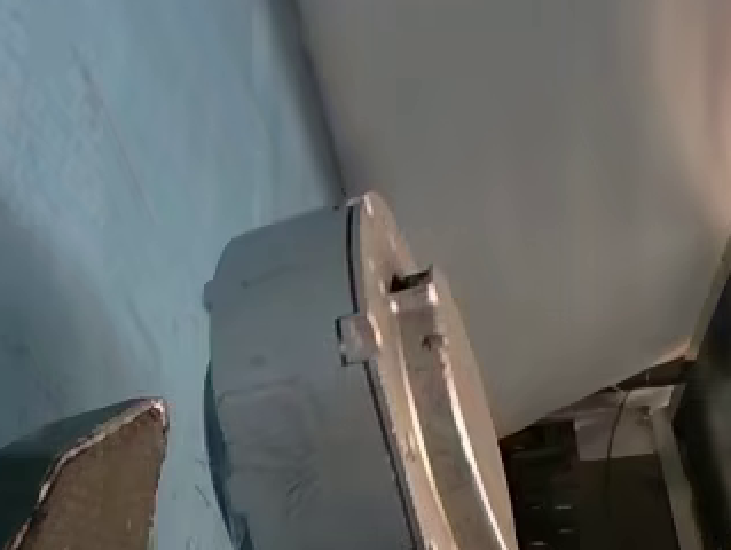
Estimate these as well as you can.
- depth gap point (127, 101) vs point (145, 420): 7.0 inches
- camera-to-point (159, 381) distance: 10.6 inches
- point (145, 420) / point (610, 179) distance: 30.3 inches
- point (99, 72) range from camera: 10.2 inches
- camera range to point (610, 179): 32.3 inches
